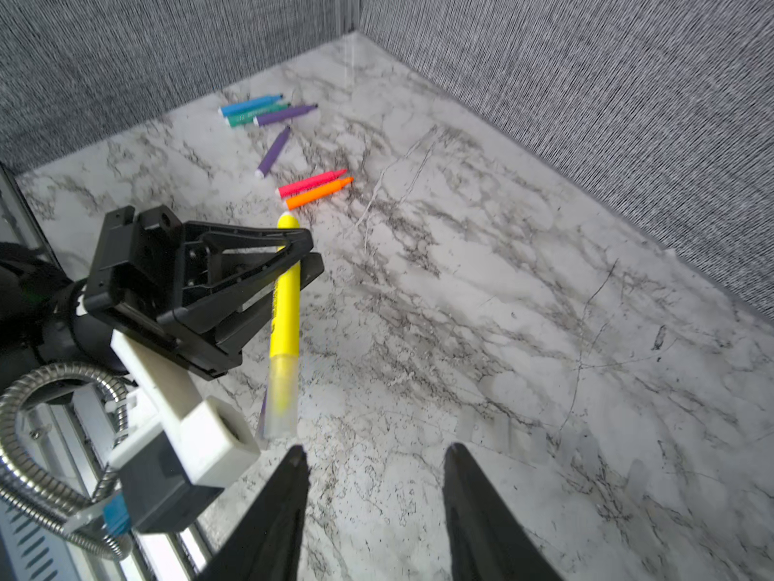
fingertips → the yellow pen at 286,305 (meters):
0.113
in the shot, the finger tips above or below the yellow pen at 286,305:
below
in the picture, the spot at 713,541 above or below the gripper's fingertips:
below
